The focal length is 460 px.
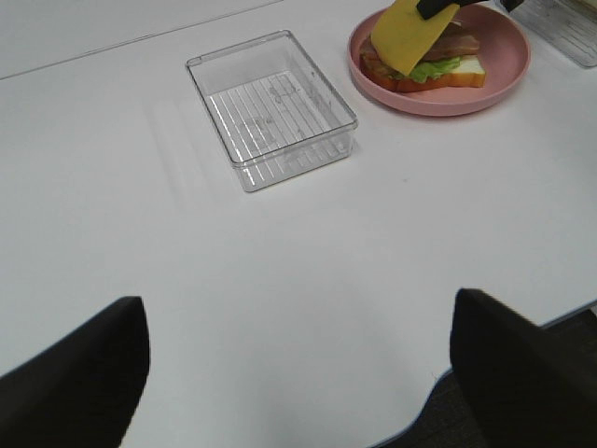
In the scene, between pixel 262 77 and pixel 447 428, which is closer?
pixel 262 77

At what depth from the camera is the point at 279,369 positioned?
0.355m

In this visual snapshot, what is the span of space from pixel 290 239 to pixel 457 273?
0.491 feet

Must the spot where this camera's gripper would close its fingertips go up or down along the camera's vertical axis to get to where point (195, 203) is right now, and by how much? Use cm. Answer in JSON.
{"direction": "up", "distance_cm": 3.1}

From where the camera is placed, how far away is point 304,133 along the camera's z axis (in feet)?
1.697

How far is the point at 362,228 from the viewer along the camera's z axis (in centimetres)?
43.1

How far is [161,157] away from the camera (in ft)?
1.674

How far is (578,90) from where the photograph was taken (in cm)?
52.8

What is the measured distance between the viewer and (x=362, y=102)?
54.3 cm

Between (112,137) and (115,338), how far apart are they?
1.580ft

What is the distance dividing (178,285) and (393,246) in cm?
19.5

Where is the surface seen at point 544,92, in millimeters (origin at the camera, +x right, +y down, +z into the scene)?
(281, -126, 529)

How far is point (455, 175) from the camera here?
1.518ft

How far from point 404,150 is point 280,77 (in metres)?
0.196

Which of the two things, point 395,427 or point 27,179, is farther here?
point 27,179

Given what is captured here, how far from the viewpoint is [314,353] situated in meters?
0.361

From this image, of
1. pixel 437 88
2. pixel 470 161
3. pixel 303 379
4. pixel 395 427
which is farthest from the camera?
pixel 437 88

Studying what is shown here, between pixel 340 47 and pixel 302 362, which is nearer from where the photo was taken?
pixel 302 362

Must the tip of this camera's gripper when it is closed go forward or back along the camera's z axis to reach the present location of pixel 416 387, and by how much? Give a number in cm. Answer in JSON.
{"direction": "forward", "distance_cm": 21.8}

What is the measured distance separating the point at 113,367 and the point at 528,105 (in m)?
0.533

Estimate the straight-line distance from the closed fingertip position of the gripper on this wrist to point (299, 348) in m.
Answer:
0.256

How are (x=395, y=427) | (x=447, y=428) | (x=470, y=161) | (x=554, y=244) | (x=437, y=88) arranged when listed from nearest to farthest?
(x=395, y=427), (x=554, y=244), (x=470, y=161), (x=437, y=88), (x=447, y=428)

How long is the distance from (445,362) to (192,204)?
0.273 m

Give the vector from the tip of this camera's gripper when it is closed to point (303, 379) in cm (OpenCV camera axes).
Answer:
(0.5, 10.1, 22.8)

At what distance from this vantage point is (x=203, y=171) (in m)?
0.492

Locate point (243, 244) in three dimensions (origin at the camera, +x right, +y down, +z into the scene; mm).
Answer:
(-50, 38, 430)

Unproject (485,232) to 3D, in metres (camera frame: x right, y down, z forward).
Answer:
(0.170, 0.026, 0.418)
